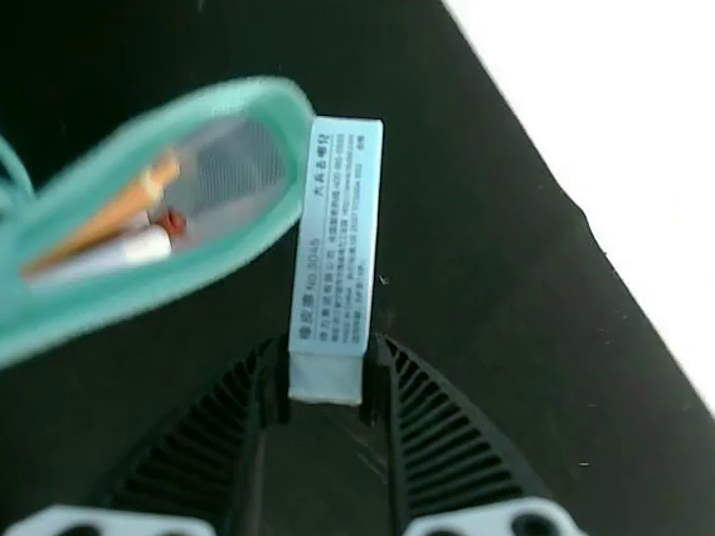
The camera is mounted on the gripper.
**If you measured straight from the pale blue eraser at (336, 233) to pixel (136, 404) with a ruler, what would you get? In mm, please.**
Approx. 247 mm.

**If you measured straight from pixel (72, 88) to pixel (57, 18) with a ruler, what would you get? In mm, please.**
Approx. 46 mm.

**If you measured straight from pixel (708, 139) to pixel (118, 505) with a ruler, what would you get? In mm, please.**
Approx. 478 mm.

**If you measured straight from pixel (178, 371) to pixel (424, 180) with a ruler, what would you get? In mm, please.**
Approx. 228 mm.

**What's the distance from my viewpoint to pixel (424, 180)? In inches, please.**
Approx. 17.3 in.

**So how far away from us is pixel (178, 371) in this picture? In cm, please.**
Approx. 34.6 cm.

